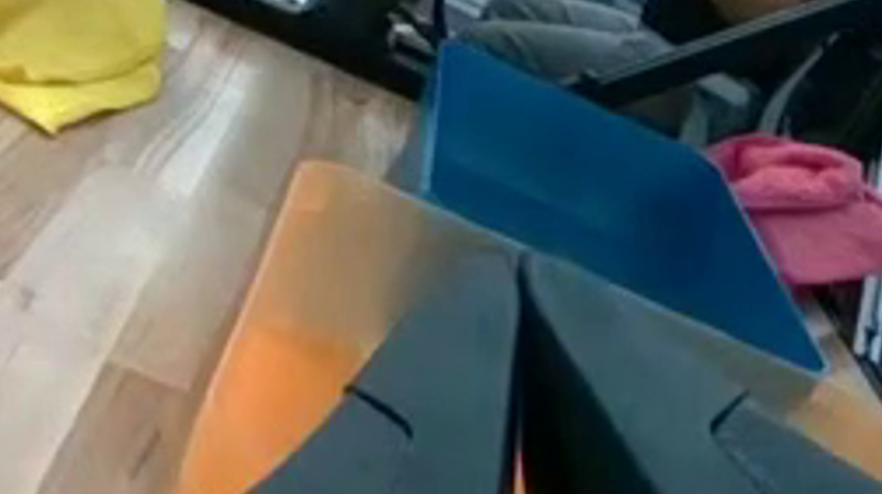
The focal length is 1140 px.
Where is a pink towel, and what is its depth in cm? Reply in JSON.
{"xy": [827, 225], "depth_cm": 70.0}
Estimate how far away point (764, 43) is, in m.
0.755
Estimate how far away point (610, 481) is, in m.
0.074
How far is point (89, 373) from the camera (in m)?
0.371
